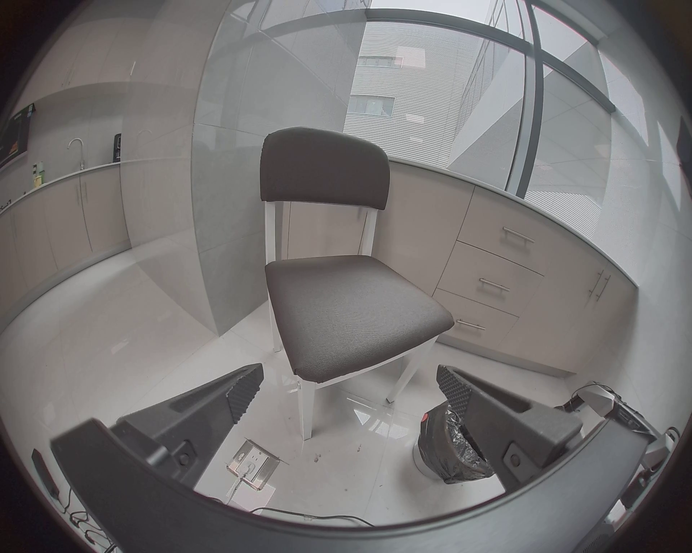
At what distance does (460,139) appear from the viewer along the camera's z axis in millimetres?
862

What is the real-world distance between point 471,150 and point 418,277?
85.6cm

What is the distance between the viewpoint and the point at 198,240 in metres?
0.495

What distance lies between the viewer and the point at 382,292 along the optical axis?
0.434 meters

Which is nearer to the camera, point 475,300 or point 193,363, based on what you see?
point 193,363

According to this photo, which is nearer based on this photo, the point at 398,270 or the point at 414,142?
the point at 398,270

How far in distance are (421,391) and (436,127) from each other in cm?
144.5

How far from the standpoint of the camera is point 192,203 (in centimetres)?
43.1

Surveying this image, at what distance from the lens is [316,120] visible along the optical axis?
790 mm

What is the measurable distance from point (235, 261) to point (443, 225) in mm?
836

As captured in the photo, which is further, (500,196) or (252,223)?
(252,223)

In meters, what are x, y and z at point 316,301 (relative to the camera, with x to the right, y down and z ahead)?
(-0.059, 0.048, 0.361)

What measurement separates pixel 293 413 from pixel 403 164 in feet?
3.167

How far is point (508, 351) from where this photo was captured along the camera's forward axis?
0.756m

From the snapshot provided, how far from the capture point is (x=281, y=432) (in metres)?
0.461

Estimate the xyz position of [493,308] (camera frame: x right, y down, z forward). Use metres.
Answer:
(0.669, 0.139, 0.708)

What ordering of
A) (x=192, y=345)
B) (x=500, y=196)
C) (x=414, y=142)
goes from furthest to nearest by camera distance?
(x=414, y=142) → (x=192, y=345) → (x=500, y=196)

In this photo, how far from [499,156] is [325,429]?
61.98 inches

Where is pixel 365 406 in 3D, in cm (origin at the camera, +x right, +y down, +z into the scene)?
(6.8, 46.9, 59.2)

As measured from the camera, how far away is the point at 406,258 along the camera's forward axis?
76.9 cm

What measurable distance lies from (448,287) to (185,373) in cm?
112.3

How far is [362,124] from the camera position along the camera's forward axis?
1.048 metres

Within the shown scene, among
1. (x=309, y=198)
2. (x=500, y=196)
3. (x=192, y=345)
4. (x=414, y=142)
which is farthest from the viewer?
(x=414, y=142)
